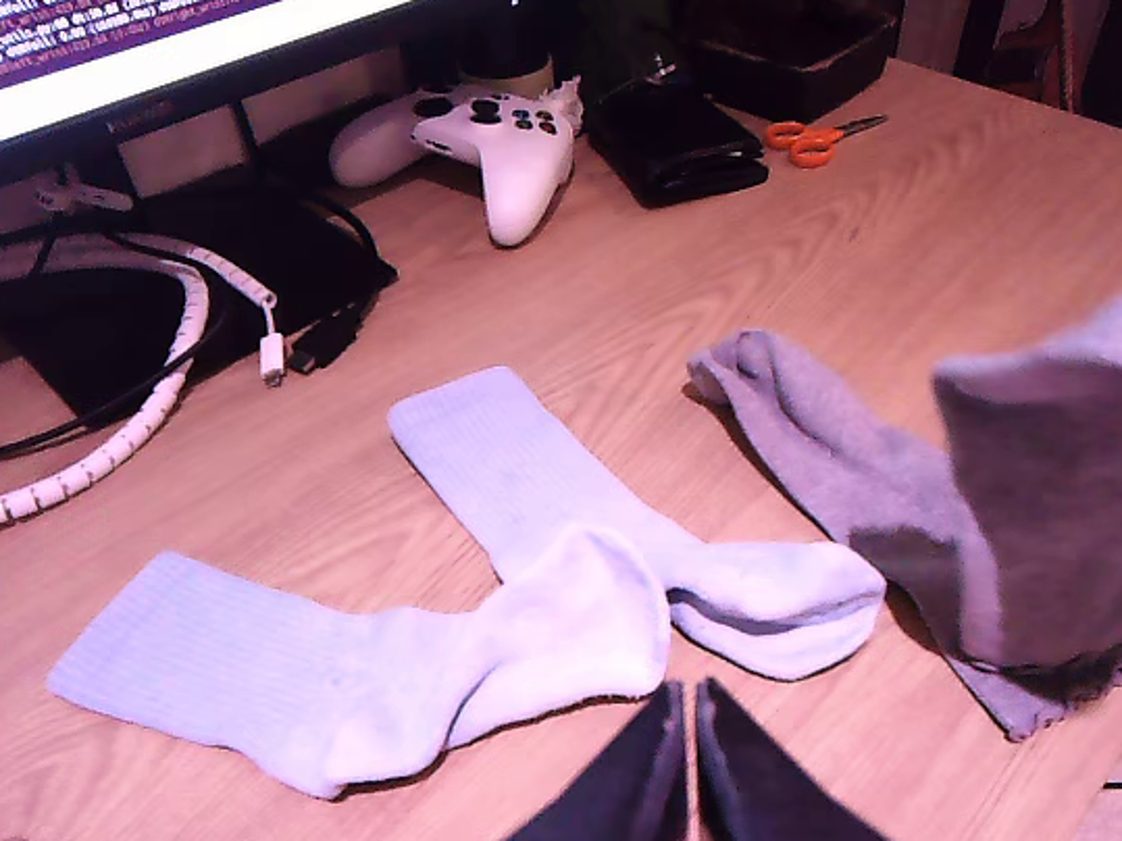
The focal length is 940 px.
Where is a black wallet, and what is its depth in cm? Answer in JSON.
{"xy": [665, 138], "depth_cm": 60.2}
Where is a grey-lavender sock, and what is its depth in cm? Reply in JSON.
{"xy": [1029, 540], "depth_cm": 30.1}
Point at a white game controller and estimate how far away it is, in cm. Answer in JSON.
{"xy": [515, 138], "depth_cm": 56.6}
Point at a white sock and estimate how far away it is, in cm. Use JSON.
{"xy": [783, 608], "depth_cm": 34.5}
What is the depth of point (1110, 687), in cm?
35.8
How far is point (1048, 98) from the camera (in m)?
1.442
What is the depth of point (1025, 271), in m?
0.543
